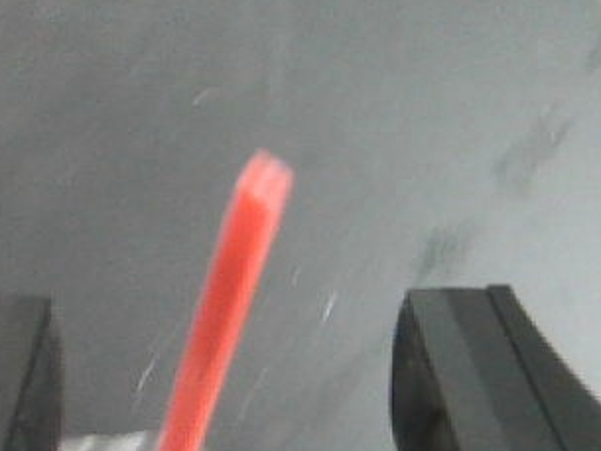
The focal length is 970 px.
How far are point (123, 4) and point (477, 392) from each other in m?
0.189

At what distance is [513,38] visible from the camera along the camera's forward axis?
0.253 meters

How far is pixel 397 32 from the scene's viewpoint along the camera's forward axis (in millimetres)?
254

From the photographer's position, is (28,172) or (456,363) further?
(28,172)

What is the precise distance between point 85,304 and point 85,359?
0.042ft

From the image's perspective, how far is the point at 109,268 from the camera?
0.770 ft

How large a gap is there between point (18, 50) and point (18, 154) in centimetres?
3.0

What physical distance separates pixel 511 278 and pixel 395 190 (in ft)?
0.111

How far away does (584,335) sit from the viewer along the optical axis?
9.10 inches

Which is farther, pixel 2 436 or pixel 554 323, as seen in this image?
pixel 554 323

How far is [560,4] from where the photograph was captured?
0.256m

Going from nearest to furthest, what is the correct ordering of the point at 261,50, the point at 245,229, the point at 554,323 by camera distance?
the point at 245,229 → the point at 554,323 → the point at 261,50

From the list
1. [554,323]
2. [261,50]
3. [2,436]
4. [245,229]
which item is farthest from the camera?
[261,50]

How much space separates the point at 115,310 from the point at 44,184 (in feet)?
0.124

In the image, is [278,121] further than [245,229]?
Yes

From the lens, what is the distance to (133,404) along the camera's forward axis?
226mm

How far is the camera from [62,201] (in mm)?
240

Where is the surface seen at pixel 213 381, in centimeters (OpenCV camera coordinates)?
(-1.2, 2.1, 13.6)

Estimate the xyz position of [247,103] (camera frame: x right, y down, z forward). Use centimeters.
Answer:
(-1.4, -3.1, 24.8)

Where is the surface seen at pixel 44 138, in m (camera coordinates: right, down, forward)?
(-0.066, -0.022, 0.245)

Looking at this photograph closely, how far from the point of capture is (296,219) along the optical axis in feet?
0.782

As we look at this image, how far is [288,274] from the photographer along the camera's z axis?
0.235 m
